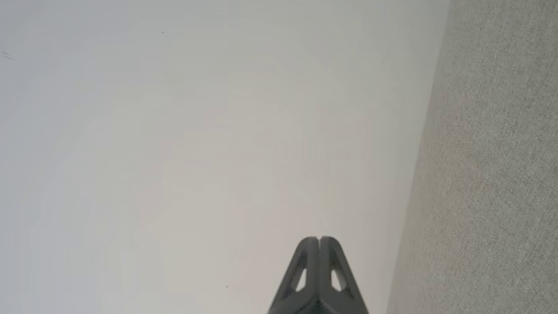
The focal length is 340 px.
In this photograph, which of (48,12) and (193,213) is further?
(193,213)

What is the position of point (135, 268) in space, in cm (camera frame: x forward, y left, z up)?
(76.1, 31.2, -24.3)

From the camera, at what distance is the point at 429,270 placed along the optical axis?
320 mm

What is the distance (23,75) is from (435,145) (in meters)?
0.634

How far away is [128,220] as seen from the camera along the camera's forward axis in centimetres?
70.7

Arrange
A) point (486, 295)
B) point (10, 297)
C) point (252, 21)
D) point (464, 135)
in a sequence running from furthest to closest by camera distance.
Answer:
1. point (10, 297)
2. point (252, 21)
3. point (464, 135)
4. point (486, 295)

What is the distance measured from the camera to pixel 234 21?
54.0 cm

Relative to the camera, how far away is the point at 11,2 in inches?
21.64

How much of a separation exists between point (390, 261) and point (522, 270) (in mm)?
580

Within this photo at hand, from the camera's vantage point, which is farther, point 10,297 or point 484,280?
point 10,297

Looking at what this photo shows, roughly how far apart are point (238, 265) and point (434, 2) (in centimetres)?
61.7

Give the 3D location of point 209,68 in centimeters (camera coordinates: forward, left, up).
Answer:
(57.2, 10.8, 13.9)

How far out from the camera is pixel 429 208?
32.6 centimetres

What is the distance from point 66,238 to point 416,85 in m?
0.744

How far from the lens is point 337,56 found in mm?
550

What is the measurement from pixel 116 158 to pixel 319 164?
1.198 ft

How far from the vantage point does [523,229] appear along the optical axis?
0.586 ft

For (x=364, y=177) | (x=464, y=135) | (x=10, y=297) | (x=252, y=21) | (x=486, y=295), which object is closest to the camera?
(x=486, y=295)

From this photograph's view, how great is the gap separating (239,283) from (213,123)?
379mm

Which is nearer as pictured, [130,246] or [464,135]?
[464,135]

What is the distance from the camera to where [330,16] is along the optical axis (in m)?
0.526

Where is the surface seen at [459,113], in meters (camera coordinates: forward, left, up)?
(0.269, -0.147, 0.036)

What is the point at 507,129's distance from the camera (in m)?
0.200
